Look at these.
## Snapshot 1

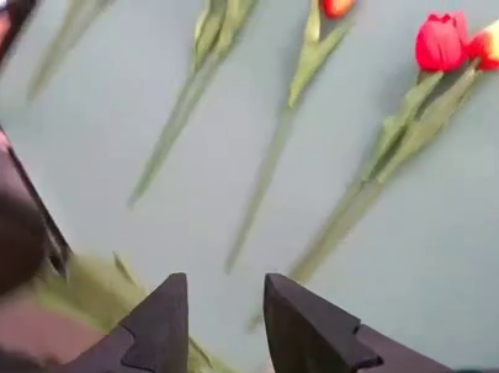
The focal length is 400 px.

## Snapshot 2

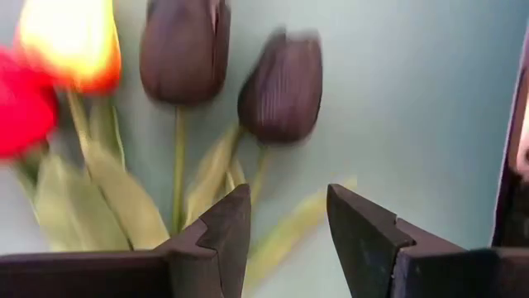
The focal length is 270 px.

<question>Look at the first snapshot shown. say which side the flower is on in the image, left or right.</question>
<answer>Right</answer>
